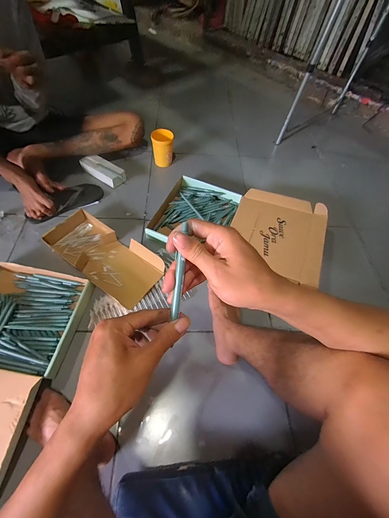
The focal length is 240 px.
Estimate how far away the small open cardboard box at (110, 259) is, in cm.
75.4
